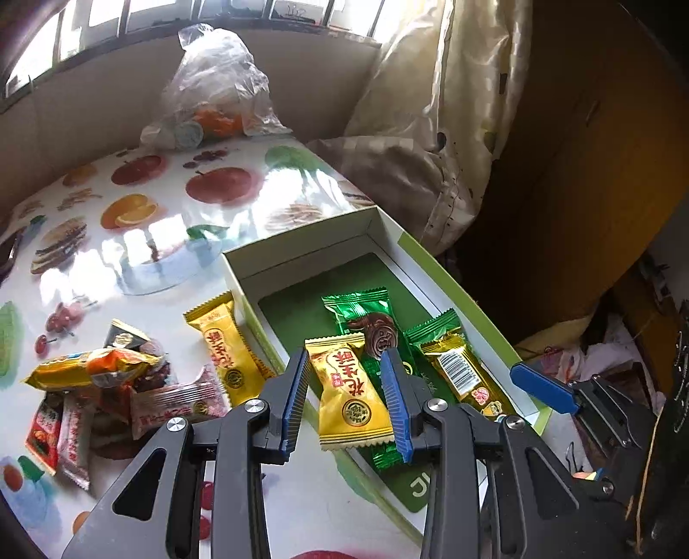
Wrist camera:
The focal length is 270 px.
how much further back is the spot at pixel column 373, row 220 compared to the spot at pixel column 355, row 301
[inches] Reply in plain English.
1.8 inches.
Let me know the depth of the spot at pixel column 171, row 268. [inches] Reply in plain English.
Close to 7.4 inches.
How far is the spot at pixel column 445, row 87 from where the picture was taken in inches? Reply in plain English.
I'd say 15.4 inches.
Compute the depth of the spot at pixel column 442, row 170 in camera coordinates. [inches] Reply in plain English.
I'd estimate 20.2 inches.
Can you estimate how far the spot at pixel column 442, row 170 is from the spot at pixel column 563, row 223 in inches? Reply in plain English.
Looks like 17.6 inches.
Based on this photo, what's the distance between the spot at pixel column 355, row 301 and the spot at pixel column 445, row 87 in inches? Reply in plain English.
Straight line: 19.7 inches.
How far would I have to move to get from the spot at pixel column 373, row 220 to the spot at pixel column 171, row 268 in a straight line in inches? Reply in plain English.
Roughly 7.4 inches.
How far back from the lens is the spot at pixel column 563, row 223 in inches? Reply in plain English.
Its depth is about 22.3 inches.
